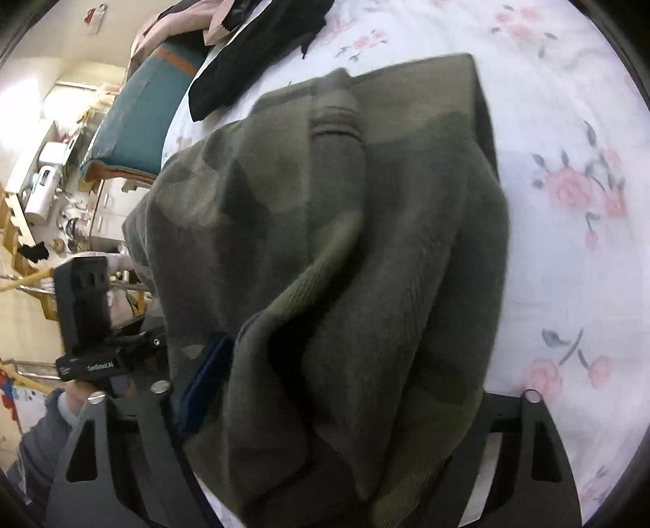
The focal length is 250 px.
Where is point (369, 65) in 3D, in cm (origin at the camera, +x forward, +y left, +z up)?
(13.3, -3.9, 14.9)

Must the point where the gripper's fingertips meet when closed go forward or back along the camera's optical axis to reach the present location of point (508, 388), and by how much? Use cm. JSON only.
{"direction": "back", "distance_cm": 6.2}

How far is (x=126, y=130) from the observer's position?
0.360 m

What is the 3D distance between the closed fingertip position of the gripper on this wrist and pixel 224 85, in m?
0.334

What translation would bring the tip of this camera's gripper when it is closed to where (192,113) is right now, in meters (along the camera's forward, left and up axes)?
(0.158, 0.184, 0.273)

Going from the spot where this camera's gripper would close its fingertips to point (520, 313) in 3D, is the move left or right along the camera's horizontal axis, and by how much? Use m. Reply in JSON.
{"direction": "right", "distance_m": 0.077}

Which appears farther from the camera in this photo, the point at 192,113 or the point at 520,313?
the point at 192,113

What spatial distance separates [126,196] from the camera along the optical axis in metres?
1.929

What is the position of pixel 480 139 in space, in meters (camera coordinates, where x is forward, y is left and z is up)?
(0.086, -0.078, 0.061)

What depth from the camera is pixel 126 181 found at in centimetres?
67.3

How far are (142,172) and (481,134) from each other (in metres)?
0.559

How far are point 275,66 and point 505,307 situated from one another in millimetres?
330

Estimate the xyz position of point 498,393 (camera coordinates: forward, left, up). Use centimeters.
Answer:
(7.0, -7.2, -4.8)

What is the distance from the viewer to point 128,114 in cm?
36.3

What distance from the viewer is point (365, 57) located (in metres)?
0.136

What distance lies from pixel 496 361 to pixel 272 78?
1.058 feet

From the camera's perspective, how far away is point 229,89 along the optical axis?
0.849 feet

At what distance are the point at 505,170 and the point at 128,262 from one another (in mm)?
1744

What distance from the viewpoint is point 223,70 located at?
0.789 ft

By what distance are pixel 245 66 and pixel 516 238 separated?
337mm

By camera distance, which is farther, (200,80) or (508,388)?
(200,80)

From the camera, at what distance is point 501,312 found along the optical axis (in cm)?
7.6

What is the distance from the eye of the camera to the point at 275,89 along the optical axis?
0.705ft

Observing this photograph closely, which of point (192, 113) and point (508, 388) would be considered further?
point (192, 113)
